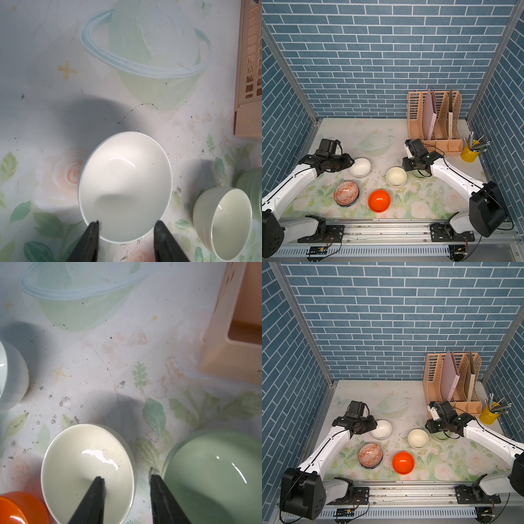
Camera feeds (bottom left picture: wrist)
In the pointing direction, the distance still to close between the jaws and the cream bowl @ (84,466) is 0.094 metres.
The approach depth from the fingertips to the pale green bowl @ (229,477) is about 0.061 metres.
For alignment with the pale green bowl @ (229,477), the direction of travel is right.
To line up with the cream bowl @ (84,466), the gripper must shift left.
